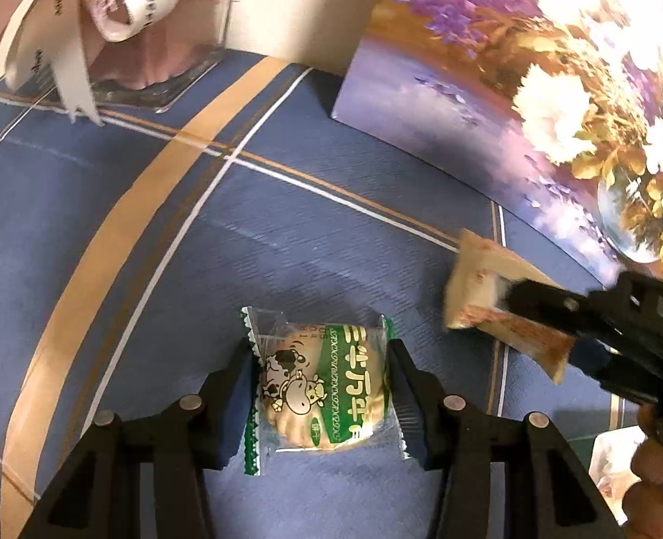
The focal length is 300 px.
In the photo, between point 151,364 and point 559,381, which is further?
point 559,381

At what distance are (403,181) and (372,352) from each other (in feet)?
0.435

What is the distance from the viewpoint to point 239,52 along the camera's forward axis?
23.0 cm

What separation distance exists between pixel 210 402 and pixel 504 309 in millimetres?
133

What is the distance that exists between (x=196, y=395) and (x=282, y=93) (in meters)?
0.225

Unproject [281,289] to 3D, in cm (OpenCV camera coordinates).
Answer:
(-2.3, 1.0, 14.0)

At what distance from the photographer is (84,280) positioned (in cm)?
11.0

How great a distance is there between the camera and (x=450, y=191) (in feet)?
0.688

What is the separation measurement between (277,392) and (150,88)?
0.728 ft

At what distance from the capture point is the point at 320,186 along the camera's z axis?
0.572 feet

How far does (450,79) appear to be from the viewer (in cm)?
16.3

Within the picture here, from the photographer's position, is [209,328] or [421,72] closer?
[209,328]

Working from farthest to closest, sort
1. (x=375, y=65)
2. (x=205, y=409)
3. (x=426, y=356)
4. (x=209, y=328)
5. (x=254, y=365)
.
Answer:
(x=375, y=65)
(x=426, y=356)
(x=209, y=328)
(x=254, y=365)
(x=205, y=409)

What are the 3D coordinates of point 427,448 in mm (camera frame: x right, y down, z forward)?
(24, 44, 62)

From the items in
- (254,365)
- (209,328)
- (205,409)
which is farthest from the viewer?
(209,328)

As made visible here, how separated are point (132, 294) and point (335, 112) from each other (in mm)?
182

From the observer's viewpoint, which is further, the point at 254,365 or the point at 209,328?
the point at 209,328

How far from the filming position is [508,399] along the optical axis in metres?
0.147

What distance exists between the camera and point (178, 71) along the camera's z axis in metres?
0.173

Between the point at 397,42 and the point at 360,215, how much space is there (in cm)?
12.3

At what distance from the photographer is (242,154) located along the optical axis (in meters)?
0.170

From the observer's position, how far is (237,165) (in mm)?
165

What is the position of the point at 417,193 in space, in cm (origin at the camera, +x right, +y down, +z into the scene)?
(5.9, -5.2, 19.7)
